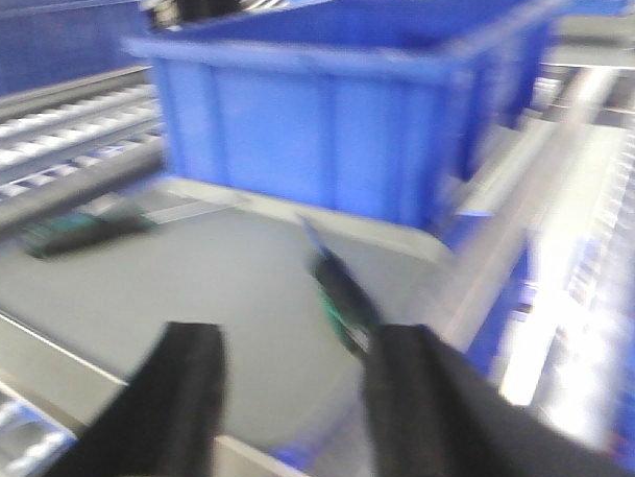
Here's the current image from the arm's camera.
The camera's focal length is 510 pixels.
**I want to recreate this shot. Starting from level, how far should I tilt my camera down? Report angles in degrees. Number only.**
31

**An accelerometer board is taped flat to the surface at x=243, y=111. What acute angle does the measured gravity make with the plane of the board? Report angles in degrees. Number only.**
3

